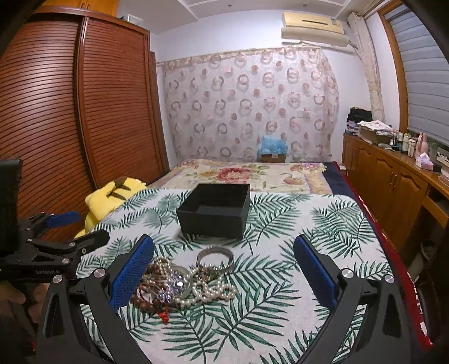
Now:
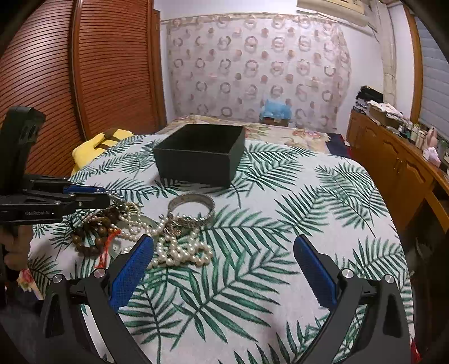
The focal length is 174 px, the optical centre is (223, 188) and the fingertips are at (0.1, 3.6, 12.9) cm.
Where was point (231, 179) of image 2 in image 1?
[243, 231]
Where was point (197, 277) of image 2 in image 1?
[227, 308]
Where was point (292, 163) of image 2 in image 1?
[291, 210]
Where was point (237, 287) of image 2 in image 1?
[257, 312]
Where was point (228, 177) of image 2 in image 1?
[241, 231]
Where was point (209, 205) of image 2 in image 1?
[228, 255]
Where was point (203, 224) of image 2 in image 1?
[226, 271]
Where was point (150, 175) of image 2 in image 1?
[173, 230]
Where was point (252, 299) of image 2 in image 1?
[268, 318]
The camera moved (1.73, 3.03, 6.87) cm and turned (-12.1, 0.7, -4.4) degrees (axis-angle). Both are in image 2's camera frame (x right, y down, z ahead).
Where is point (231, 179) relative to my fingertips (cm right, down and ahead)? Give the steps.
Same point in image 1: (243, 231)
Lens distortion: too large to triangulate
Depth by eye ≈ 26.5 cm
Right of the camera ≈ 1.3 cm
Down from the camera ≈ -1.5 cm
Offset = (right, down, depth) - fingertips = (1.3, -1.5, 26.5) - (0.1, 3.6, 12.9) = (1.2, -5.1, 13.6) cm
Would the fingertips close on that exact spot? no
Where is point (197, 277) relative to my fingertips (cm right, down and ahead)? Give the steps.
Same point in image 1: (227, 308)
Lens distortion: significant, but it mostly cancels in the depth
Corrected for the turn = (227, 308) rotated by (12.1, -0.7, 4.4) degrees = (218, 260)
Shift in x = 218 - 197 = 21 px
Pixels from centre = 218 - 223 = -5 px
Depth = (focal length × move right - pixels from centre × move ahead) / shift = (174 × 1.73 - (-5) × 6.87) / 21 = (301.02 - (-34.35)) / 21 = 335.37 / 21 = 16.0 cm
Right of the camera ≈ -2.7 cm
Down from the camera ≈ 9.1 cm
Offset = (right, down, depth) - fingertips = (-2.7, 9.1, 16.0) - (0.1, 3.6, 12.9) = (-2.8, 5.5, 3.1) cm
Would the fingertips close on that exact spot? no
